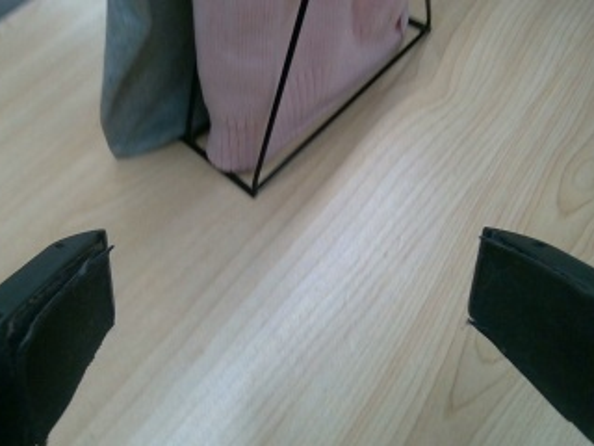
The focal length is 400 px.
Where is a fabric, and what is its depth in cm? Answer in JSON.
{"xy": [149, 43], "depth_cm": 21.0}
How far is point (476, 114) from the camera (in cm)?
26.1
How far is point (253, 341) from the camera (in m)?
0.212
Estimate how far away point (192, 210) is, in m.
0.254
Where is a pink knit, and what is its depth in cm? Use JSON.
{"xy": [355, 28], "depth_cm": 24.1}
